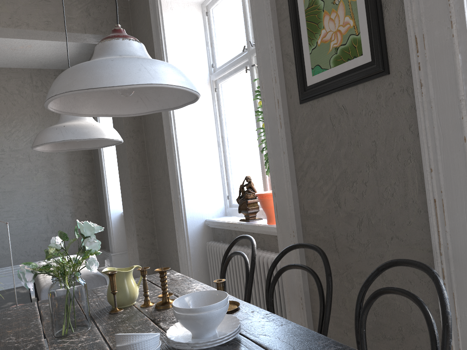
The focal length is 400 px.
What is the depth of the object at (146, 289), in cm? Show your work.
Edge pixels: (143, 267), (147, 307)
Physical size ≈ 17.5 cm
Size in pixels = √((147 - 143)² + (307 - 267)²) = 40 px
Depth = focal length × physical size / size in pixels = 400 × 17.5 / 40 = 175.0 cm
